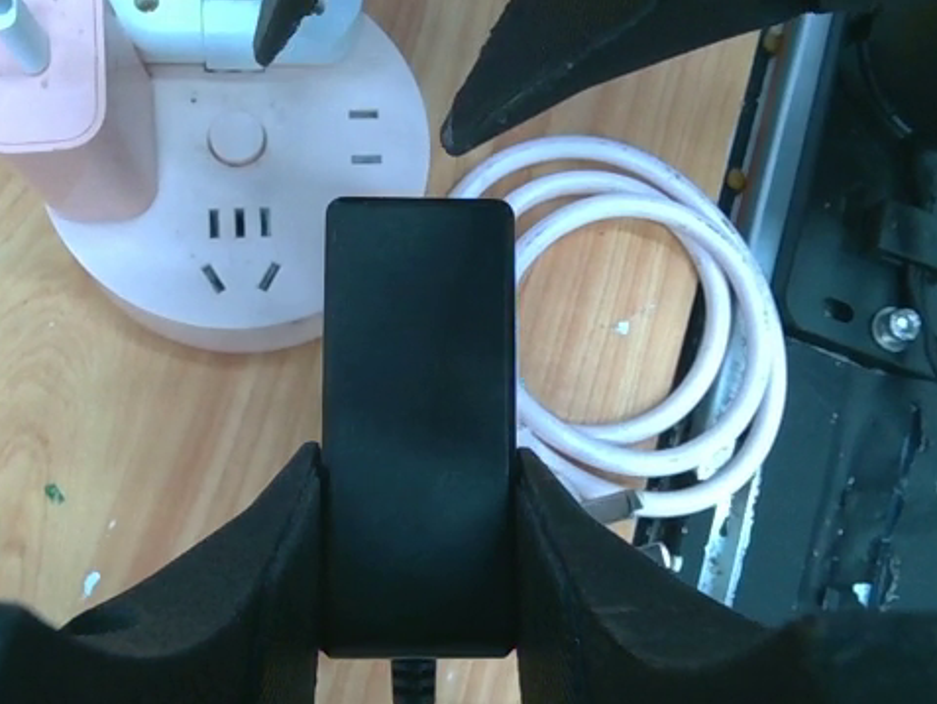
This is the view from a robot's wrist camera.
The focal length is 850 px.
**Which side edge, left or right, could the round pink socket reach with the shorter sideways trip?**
Left.

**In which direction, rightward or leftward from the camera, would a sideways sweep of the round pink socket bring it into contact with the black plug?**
Rightward.

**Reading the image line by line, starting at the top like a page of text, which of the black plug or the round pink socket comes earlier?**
The round pink socket.

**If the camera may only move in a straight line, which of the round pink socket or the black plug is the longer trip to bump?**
The round pink socket.

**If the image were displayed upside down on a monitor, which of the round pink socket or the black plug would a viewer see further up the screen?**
The black plug.

